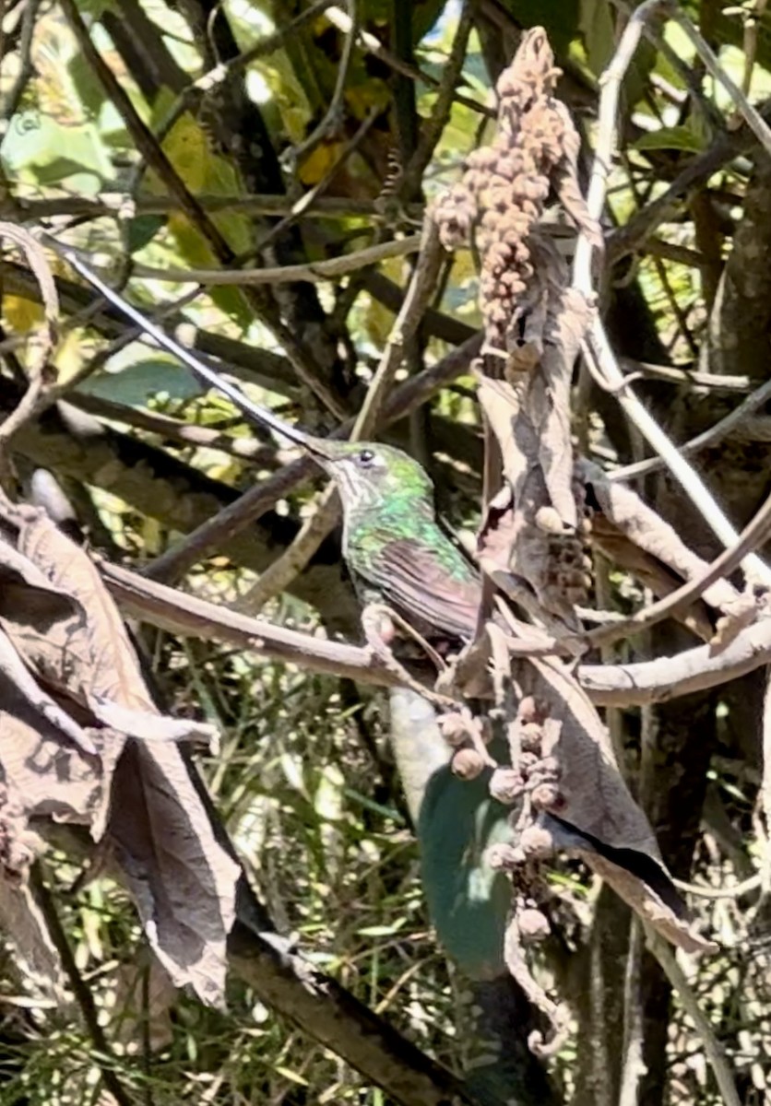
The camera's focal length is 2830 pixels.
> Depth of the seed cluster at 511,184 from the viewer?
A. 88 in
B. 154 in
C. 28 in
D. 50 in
C.
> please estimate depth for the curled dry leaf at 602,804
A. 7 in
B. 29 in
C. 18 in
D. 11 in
B.
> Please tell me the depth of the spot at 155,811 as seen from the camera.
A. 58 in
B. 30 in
B.
